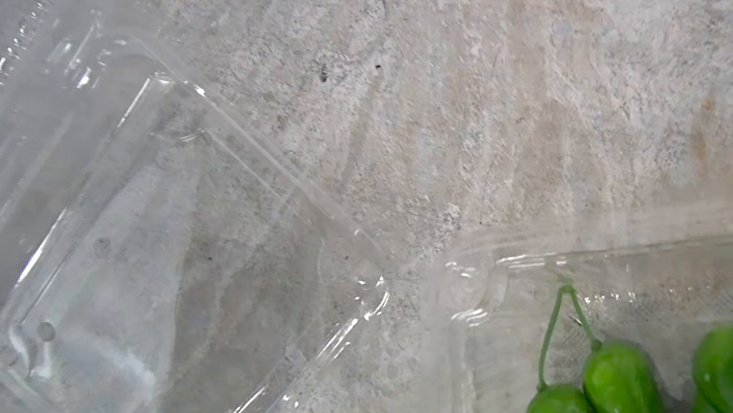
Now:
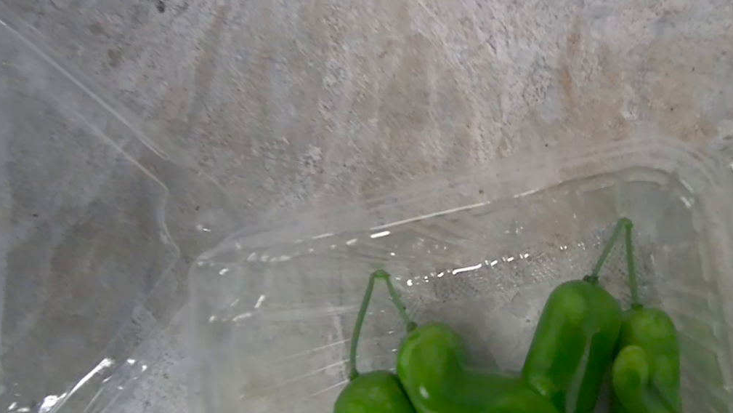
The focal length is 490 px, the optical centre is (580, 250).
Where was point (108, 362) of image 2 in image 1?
[263, 393]
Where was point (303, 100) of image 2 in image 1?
[445, 162]
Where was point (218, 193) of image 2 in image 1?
[366, 245]
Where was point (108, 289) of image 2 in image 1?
[267, 328]
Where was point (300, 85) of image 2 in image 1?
[443, 148]
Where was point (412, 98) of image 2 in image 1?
[547, 161]
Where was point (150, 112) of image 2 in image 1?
[310, 170]
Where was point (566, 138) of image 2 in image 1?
[698, 203]
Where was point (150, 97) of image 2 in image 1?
[311, 156]
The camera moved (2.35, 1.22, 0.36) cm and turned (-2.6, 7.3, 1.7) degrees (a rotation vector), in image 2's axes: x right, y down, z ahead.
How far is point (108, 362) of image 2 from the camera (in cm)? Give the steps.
Match in image 1: (263, 393)
Lens distortion: small, but non-square pixels can throw off triangulation
Depth by eye ~ 18.8 cm
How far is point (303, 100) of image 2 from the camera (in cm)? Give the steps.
Match in image 1: (445, 162)
Lens distortion: small, but non-square pixels can throw off triangulation
Depth by eye ~ 18.1 cm
